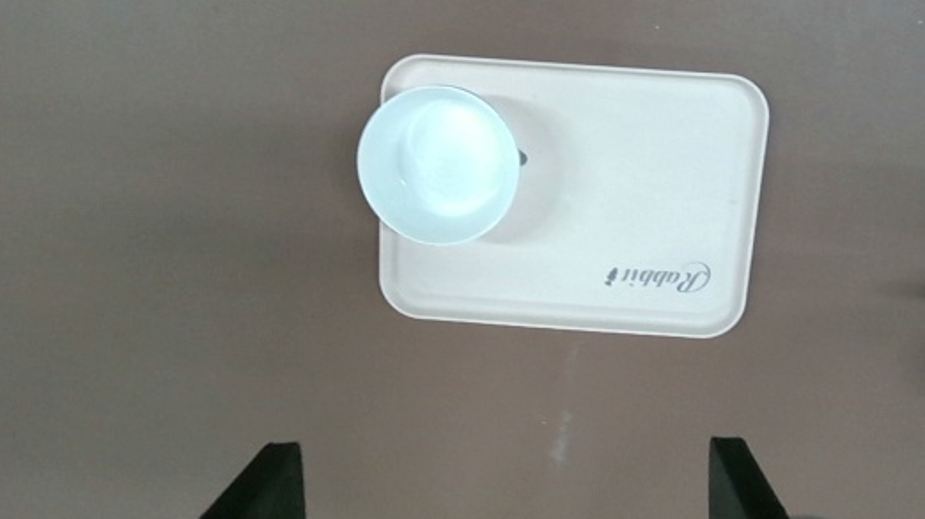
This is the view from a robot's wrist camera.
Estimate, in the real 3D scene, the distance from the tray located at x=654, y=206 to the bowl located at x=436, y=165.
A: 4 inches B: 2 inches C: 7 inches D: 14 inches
C: 7 inches
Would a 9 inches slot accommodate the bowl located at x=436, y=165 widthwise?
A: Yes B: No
A: Yes
